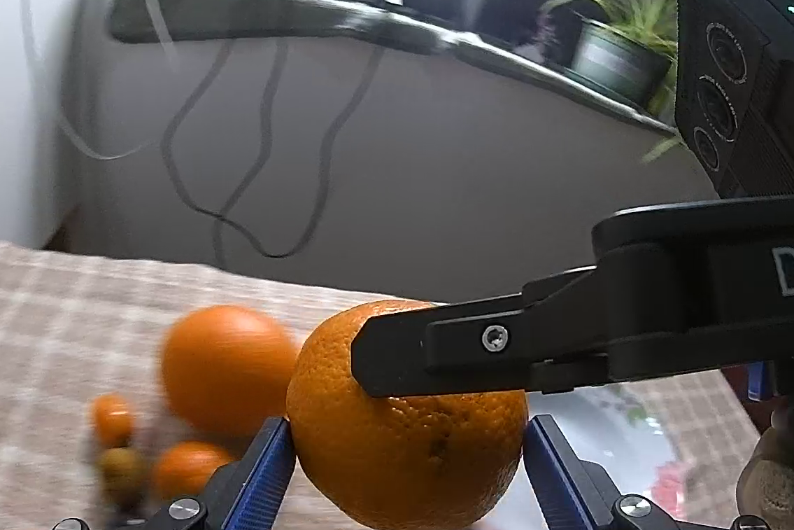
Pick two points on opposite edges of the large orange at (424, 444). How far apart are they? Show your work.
Real size ≈ 6.7 cm
Edge pixels: (309, 337), (491, 507)
Size in pixels = √((491 − 309)² + (507 − 337)²) = 249 px
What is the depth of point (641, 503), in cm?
7.2
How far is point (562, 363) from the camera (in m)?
0.07
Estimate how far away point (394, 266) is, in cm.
67.8
